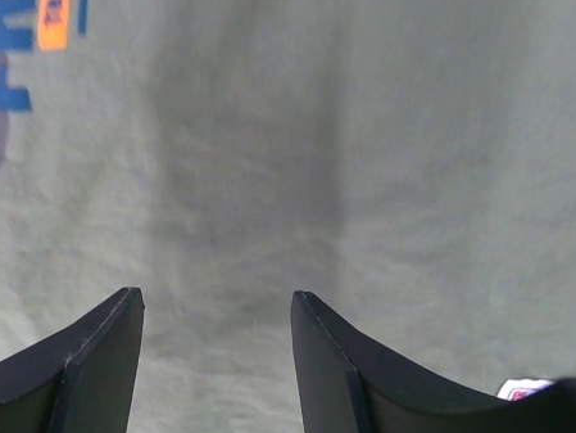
| end effector tip to the cloth at column 379, row 122 distance | 7 centimeters. |
